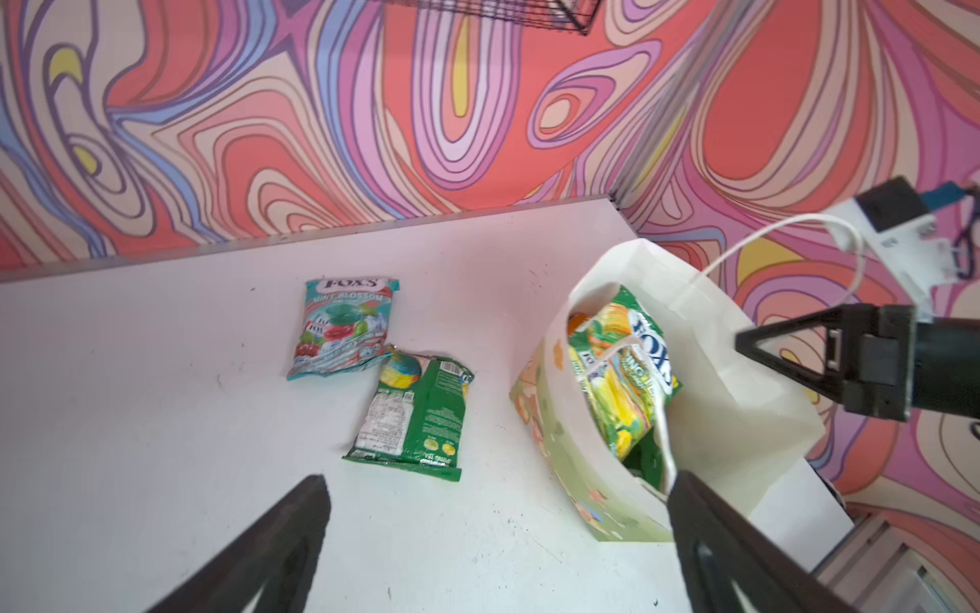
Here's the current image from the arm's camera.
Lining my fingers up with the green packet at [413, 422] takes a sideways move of 0.095 m to the left.
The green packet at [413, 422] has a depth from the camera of 0.427 m.
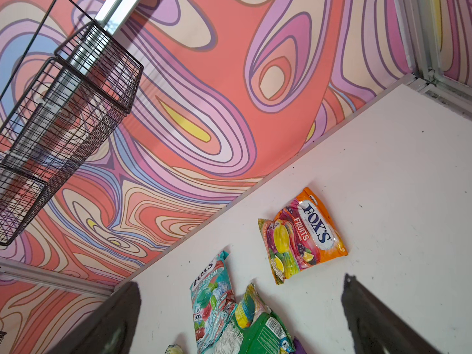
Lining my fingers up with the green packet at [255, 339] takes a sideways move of 0.032 m to the right.
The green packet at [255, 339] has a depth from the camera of 0.358 m.
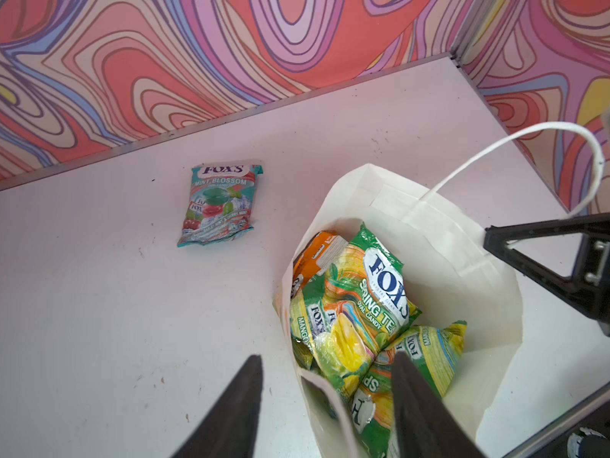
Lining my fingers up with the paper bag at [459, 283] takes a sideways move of 0.143 m to the right.
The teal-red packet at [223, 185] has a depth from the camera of 0.461 m.
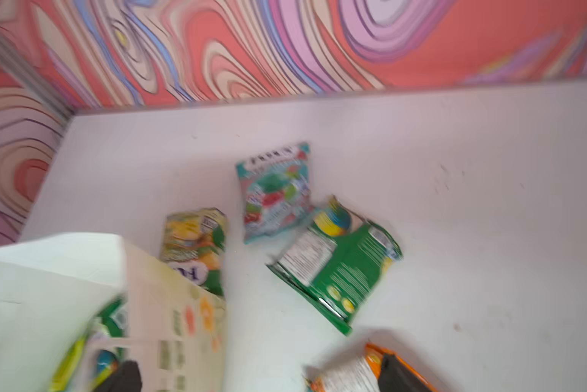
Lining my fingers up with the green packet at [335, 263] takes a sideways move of 0.113 m to the right.
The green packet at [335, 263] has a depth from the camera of 0.353 m.
